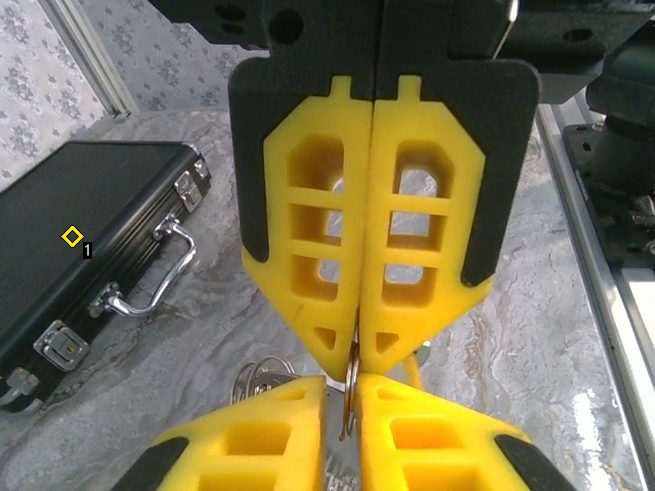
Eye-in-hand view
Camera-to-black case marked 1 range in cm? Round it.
About 36 cm
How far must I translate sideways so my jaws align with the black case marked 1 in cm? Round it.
Left 24 cm
